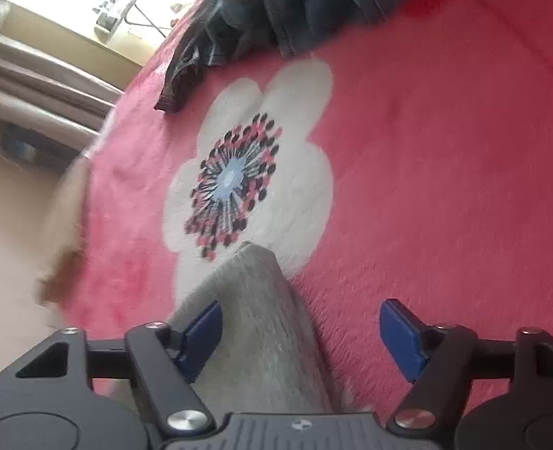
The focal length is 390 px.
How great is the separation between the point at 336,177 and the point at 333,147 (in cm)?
2.5

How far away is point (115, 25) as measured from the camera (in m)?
1.750

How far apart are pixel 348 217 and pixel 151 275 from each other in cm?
26.6

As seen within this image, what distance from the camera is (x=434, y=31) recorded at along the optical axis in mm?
229

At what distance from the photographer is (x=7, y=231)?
1348mm

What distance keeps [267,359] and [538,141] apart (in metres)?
0.172

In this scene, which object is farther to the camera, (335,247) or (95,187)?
(95,187)

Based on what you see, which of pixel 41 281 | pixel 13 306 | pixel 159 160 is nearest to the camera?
pixel 159 160

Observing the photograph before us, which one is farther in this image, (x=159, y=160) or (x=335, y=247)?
(x=159, y=160)

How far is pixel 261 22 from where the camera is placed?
0.355 metres

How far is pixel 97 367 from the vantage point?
0.260 feet

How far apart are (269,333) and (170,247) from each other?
0.816 feet

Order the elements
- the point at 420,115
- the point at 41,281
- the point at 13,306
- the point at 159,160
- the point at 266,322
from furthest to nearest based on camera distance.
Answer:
the point at 13,306 > the point at 41,281 > the point at 159,160 > the point at 420,115 > the point at 266,322

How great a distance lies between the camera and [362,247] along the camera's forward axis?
222 mm

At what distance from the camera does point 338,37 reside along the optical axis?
0.304 m

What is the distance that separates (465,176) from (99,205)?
24.71 inches

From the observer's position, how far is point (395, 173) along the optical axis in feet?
0.724

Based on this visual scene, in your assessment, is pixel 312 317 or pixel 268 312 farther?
pixel 312 317

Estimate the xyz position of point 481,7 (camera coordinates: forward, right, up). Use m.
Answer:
(0.204, 0.136, 0.147)

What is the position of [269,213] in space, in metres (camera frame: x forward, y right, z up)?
(0.292, -0.005, 0.009)

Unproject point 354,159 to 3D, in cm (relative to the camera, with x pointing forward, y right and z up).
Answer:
(24.8, 5.1, 4.3)

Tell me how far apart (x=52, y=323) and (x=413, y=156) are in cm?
156.0

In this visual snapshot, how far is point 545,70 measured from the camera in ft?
0.533
